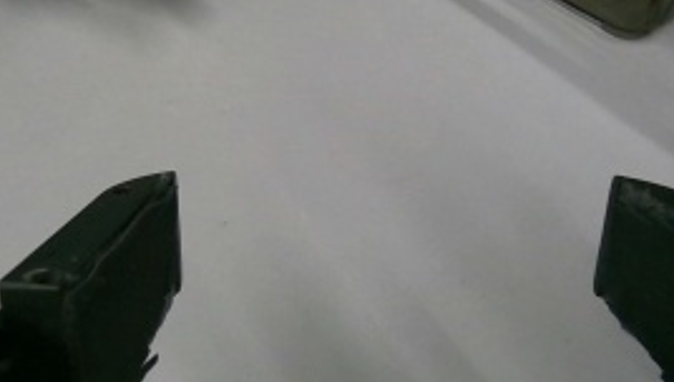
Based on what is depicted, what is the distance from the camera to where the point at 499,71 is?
0.193 metres

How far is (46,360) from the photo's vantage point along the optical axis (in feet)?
0.210

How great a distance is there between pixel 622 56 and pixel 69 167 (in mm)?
197

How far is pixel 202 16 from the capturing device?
0.228 meters

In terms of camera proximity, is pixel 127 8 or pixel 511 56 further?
pixel 127 8

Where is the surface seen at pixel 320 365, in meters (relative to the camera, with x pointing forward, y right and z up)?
(0.140, -0.004, -0.044)

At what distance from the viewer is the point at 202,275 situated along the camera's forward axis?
0.517 ft

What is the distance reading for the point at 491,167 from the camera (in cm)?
16.9

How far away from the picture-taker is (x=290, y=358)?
0.464 feet

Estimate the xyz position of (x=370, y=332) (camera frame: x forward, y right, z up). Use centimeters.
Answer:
(14.4, 0.9, -3.7)

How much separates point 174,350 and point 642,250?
0.113m

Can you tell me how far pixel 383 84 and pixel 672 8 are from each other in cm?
10.8

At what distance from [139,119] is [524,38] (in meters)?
0.145

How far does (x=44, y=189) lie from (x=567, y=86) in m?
0.180

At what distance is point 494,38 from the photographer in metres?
0.202

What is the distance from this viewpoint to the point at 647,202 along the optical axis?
8.5 cm

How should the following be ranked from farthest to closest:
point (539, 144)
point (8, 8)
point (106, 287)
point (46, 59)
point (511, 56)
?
point (8, 8) > point (46, 59) > point (511, 56) > point (539, 144) > point (106, 287)

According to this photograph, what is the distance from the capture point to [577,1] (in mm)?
204

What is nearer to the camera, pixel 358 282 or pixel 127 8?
pixel 358 282

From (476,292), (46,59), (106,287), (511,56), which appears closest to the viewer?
(106,287)

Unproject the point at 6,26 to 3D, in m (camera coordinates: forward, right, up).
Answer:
(0.237, -0.148, 0.074)

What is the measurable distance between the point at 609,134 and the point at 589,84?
2.3 cm

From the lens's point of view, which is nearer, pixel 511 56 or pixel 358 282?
pixel 358 282
